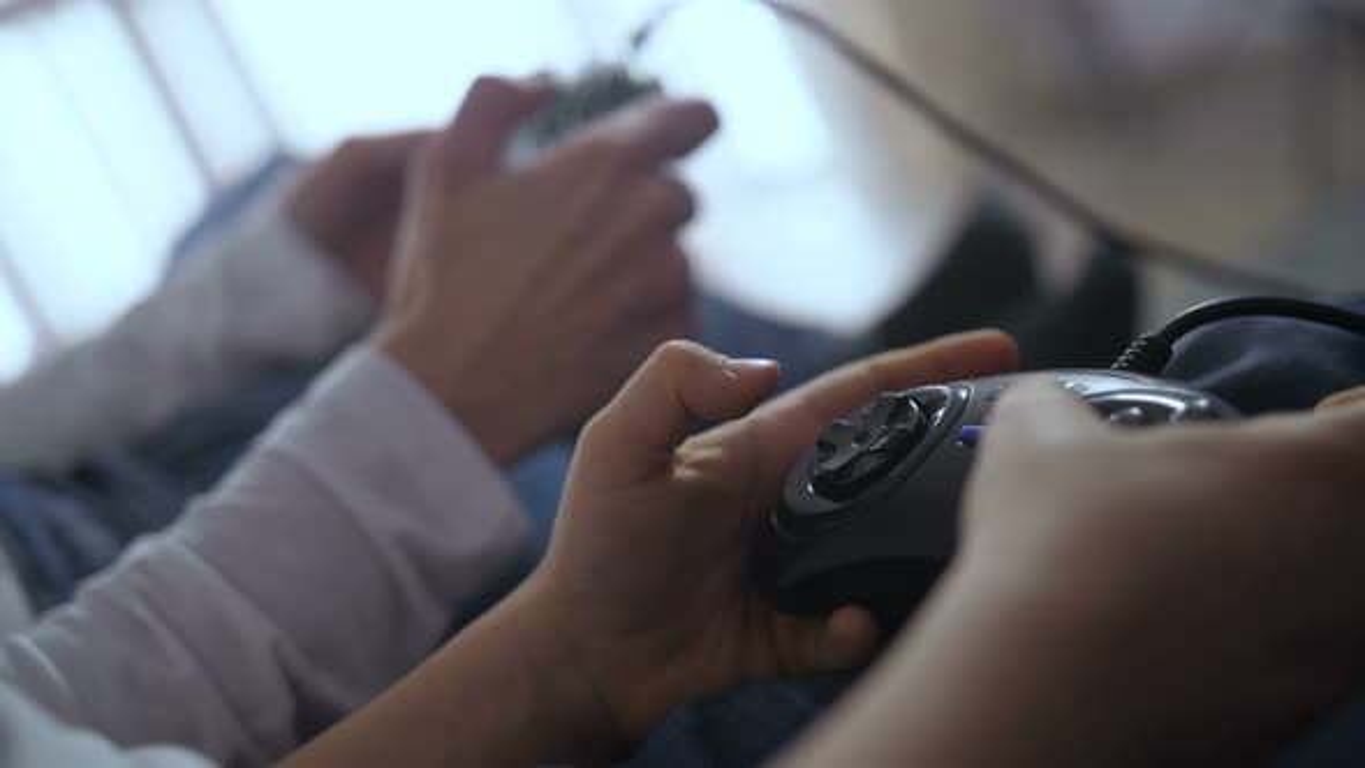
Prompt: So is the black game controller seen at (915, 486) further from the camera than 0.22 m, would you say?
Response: yep

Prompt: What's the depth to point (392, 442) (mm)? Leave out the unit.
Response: 647

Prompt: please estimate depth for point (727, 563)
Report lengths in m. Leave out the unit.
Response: 0.513

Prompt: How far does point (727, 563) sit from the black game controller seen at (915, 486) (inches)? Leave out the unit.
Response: 3.2

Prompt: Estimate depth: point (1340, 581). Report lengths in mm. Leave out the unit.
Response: 362

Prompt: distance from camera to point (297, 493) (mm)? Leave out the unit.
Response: 632

